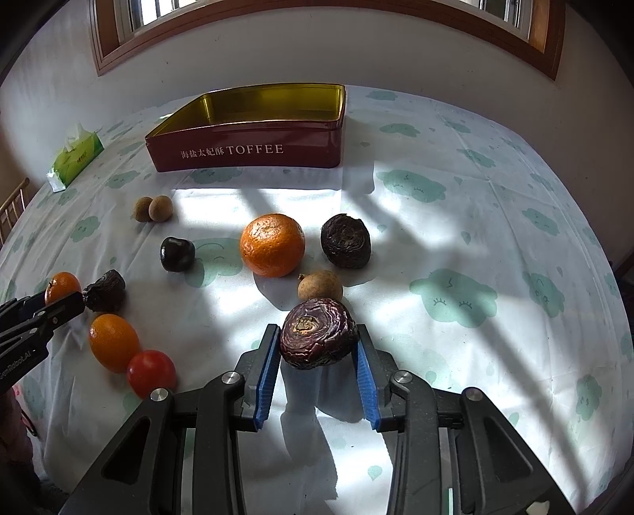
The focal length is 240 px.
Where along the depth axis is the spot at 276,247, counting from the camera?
The camera is 0.138 metres from the spot at 276,247.
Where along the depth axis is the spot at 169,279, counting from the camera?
The camera is 0.159 metres from the spot at 169,279.
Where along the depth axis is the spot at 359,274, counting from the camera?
The camera is 0.160 metres from the spot at 359,274.
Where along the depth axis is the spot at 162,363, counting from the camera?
The camera is 0.107 metres from the spot at 162,363.
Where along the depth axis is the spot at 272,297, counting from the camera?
The camera is 0.151 metres from the spot at 272,297.
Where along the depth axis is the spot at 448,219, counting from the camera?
The camera is 0.191 metres from the spot at 448,219.
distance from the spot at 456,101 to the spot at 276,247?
Roughly 0.691 metres.
